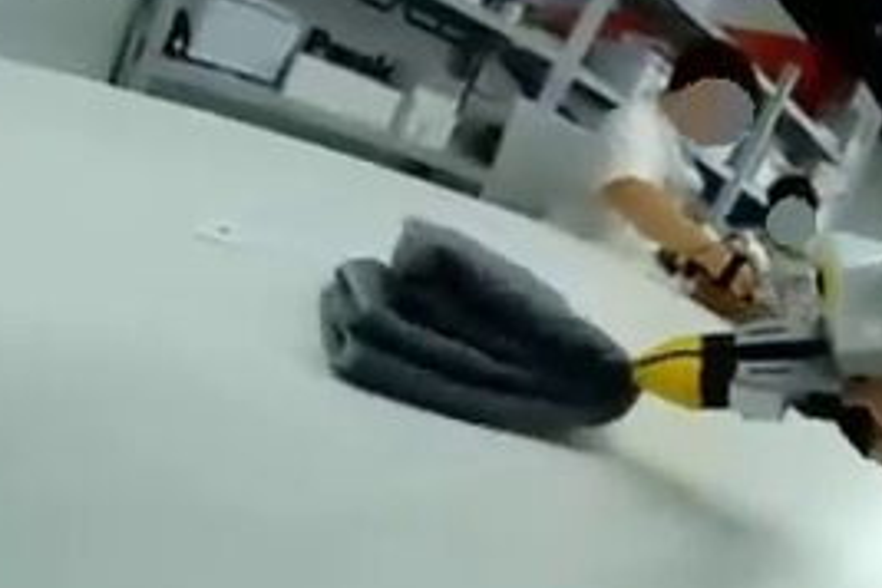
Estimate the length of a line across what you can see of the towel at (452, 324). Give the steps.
Real size ≈ 20.6 cm
Opposite edges: (328, 283), (638, 387)
Apparent size = sqrt((638 - 328)^2 + (387 - 283)^2) = 327 px
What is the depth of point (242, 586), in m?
0.200
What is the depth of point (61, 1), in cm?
177.0
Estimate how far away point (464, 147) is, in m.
3.154
